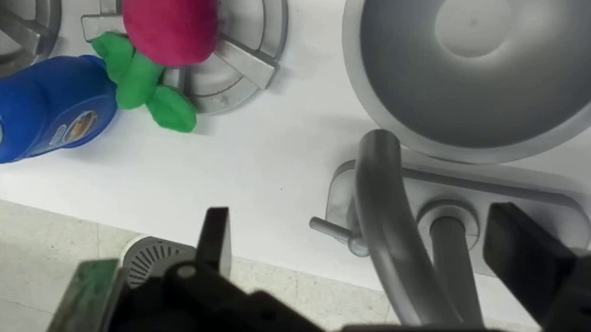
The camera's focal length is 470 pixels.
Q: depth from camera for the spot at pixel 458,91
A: 33.6 centimeters
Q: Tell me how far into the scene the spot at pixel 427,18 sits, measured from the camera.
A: 33.0 centimeters
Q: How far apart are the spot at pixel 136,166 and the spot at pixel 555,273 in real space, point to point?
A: 33.6 centimeters
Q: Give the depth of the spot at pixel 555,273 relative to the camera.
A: 12.7 centimeters
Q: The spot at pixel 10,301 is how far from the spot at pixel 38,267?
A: 18.4 centimeters
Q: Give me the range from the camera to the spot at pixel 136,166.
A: 39.3 centimeters
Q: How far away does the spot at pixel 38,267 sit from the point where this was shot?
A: 118.0 centimeters
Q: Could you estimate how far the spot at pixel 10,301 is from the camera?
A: 125.7 centimeters
